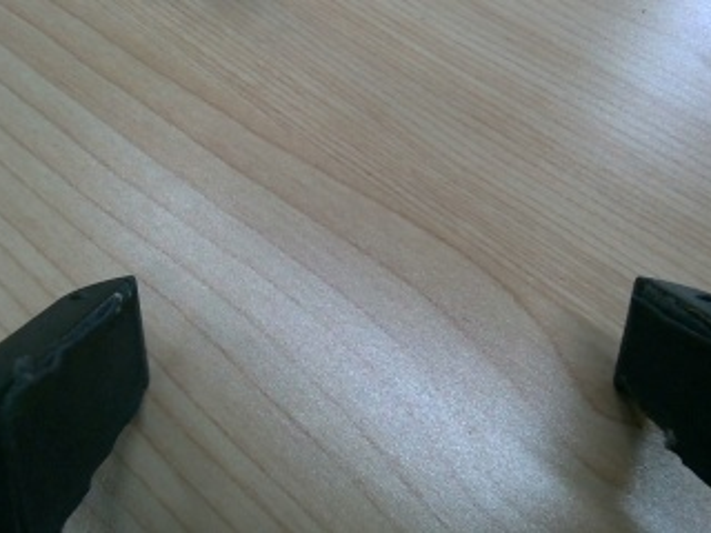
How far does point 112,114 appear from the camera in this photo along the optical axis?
12.7 cm

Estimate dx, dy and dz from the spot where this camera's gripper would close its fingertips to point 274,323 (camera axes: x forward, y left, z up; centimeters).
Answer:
(-1.0, 2.2, -0.6)

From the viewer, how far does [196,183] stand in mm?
117

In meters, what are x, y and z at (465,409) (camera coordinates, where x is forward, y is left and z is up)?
(0.095, -0.021, -0.028)

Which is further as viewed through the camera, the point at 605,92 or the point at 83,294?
the point at 605,92

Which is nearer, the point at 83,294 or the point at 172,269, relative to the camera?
the point at 83,294

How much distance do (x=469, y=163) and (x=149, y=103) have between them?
0.087 meters

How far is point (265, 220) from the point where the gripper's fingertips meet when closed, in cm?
3.1

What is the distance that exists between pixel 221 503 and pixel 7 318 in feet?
0.202

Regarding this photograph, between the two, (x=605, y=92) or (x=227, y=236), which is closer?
(x=227, y=236)

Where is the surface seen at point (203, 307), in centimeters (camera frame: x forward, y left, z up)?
(10.3, 3.3, -0.9)

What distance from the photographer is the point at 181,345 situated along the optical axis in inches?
3.91

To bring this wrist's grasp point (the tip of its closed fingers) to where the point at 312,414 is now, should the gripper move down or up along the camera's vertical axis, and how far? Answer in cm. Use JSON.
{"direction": "down", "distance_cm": 2.2}

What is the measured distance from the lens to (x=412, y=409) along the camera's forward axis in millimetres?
95

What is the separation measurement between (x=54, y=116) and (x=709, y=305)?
0.151 meters

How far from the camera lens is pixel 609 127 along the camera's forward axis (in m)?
0.129

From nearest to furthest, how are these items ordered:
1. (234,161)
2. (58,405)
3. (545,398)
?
1. (58,405)
2. (545,398)
3. (234,161)

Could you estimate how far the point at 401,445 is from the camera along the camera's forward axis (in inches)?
3.63

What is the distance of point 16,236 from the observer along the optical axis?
0.360 feet

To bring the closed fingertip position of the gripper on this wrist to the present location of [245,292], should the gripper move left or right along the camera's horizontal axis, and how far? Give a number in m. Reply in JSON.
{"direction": "left", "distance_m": 0.029}

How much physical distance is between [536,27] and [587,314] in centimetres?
9.1

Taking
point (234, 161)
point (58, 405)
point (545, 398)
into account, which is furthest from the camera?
point (234, 161)

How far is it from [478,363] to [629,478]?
0.033m

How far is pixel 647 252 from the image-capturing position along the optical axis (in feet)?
0.369

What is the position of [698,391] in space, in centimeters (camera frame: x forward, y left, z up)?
(7.1, -4.9, -1.8)

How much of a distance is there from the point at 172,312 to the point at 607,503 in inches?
3.64

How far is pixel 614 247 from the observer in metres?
0.113
